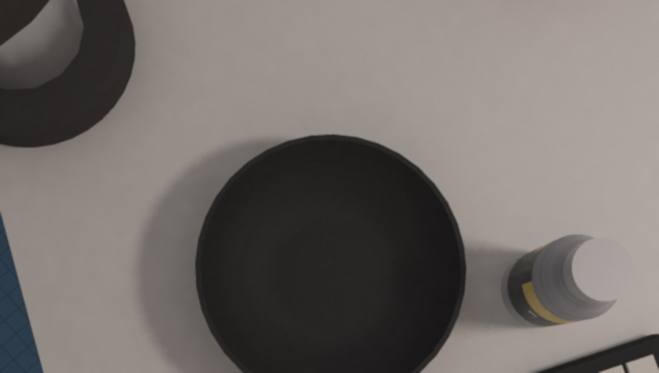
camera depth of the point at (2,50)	18 inches.
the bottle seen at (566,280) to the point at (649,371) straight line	5 inches.
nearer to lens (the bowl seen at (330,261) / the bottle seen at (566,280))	The bottle.
